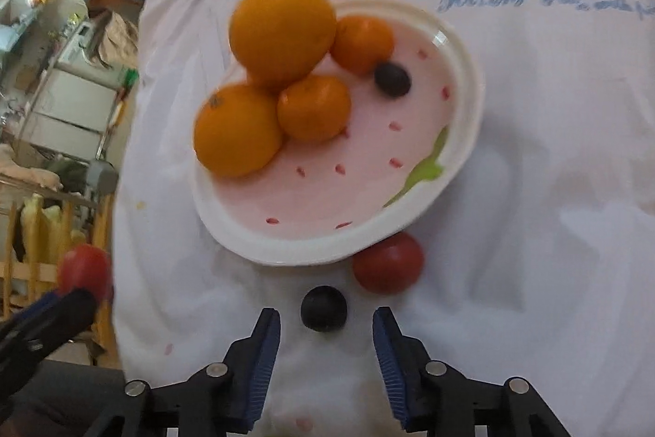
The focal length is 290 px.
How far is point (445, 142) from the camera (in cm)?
12.1
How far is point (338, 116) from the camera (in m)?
0.15
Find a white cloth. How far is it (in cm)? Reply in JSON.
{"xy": [558, 245], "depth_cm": 9.6}
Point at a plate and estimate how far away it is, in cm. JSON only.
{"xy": [321, 204], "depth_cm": 16.4}
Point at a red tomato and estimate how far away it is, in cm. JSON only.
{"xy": [390, 266], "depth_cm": 12.2}
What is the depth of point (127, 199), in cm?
23.1
